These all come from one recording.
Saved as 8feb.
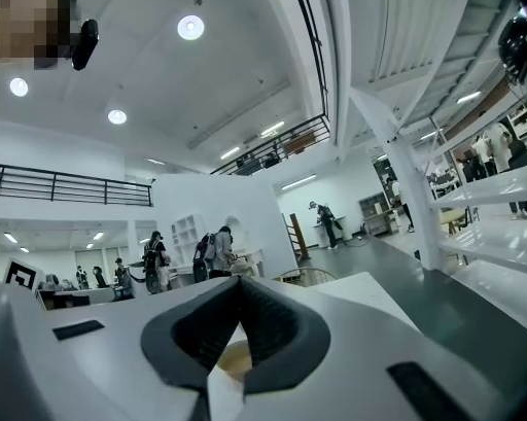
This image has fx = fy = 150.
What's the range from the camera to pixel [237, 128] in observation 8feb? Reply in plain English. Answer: The camera is 6.80 m from pixel [237, 128] in observation 8feb.
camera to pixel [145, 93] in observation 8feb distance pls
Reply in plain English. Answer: Roughly 3.35 m from the viewpoint.
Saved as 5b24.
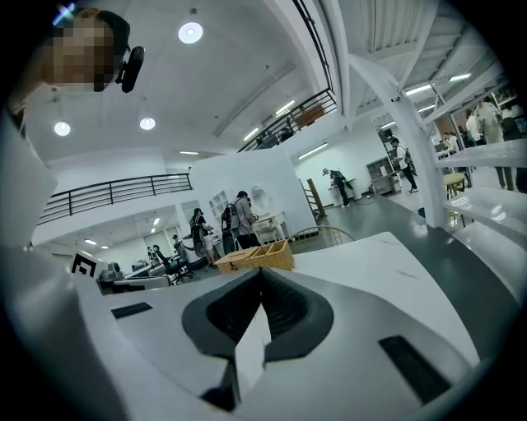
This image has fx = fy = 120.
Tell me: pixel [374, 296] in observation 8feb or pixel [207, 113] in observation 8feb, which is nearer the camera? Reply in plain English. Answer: Pixel [374, 296] in observation 8feb is closer to the camera.
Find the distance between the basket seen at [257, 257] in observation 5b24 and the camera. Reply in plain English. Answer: It's 0.43 m away.
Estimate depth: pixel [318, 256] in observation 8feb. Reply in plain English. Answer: Estimated at 3.86 m.
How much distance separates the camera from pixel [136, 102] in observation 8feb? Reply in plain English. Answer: It's 3.42 m away.
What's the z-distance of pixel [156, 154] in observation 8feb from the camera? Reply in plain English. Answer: Somewhere near 5.18 m.
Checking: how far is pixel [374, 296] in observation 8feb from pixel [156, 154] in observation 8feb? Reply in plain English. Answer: The distance is about 7.12 m.
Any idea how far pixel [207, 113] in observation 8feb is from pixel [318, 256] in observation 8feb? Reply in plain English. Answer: Roughly 6.44 m in a straight line.
